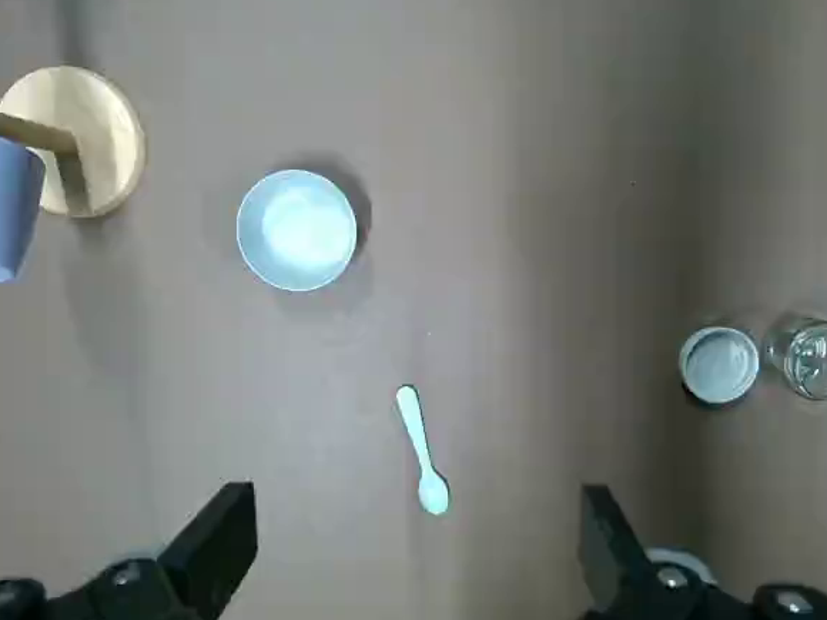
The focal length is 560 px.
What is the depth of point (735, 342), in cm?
60.2
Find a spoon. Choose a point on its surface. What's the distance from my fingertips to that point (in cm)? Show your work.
Where the fingertips would meet: at (420, 493), depth ≈ 15.6 cm
Spoon: at (424, 456), depth ≈ 62.7 cm
Ahead = object depth - fingertip depth = 62.7 - 15.6 = 47.1 cm
Right of the fingertips ≈ -2.1 cm
Down from the fingertips ≈ 11.1 cm
Straight-line distance = √(ahead² + right² + down²) = √(47.1² + (-2.1)² + 11.1²) = 48.4 cm
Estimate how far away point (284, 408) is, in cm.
61.9
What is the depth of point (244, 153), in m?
0.577
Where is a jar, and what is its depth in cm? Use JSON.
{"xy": [824, 359], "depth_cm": 58.9}
